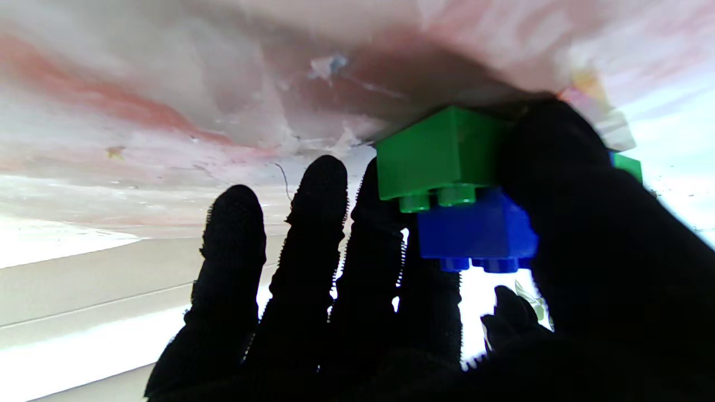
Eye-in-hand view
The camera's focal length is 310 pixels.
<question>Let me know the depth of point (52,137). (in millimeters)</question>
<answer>79</answer>
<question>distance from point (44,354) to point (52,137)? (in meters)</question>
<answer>0.353</answer>
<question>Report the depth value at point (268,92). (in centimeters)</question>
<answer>6.7</answer>
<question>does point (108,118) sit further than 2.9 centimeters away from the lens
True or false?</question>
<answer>True.</answer>
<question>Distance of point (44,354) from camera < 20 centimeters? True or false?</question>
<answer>False.</answer>
